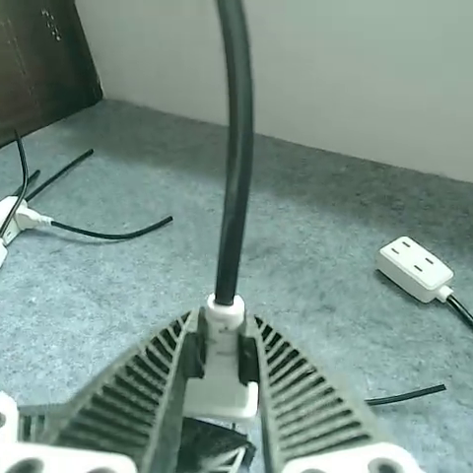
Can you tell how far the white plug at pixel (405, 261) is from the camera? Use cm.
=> 32.6 cm
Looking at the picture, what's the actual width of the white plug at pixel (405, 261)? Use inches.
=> 1.3 in
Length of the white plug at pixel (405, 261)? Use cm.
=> 5.5 cm
